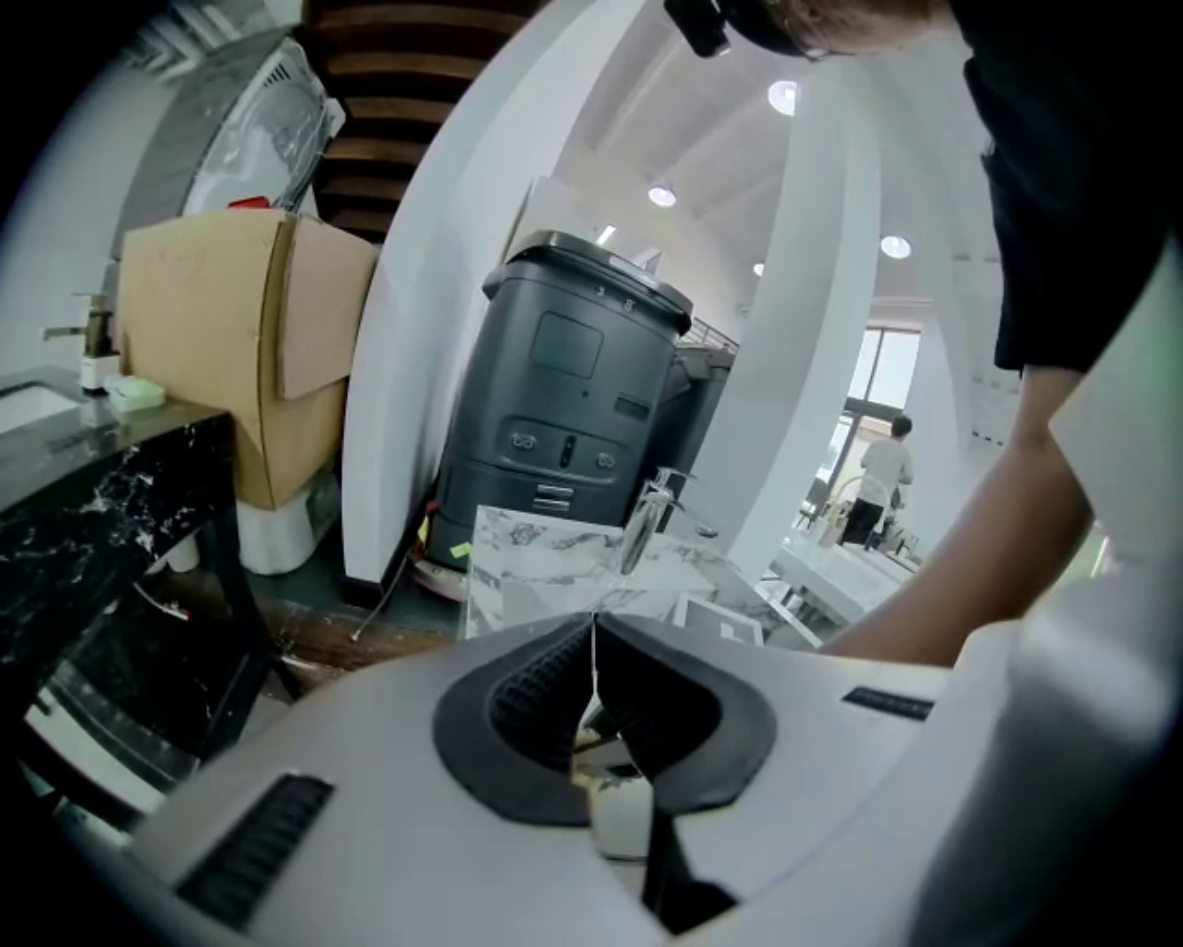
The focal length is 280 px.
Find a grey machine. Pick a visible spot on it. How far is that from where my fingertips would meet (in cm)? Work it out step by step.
Where the fingertips would meet: at (610, 605), depth ~ 11.0 cm
Grey machine: at (573, 409), depth ~ 68.0 cm
Ahead = object depth - fingertip depth = 68.0 - 11.0 = 57.0 cm
Right of the fingertips ~ -5.0 cm
Down from the fingertips ~ -22.1 cm
Total distance = sqrt(ahead**2 + right**2 + down**2) = sqrt(57.0**2 + (-5.0)**2 + (-22.1)**2) = 61.3 cm
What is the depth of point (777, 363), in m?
0.555
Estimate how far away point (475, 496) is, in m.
0.685
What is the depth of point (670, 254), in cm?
415.7
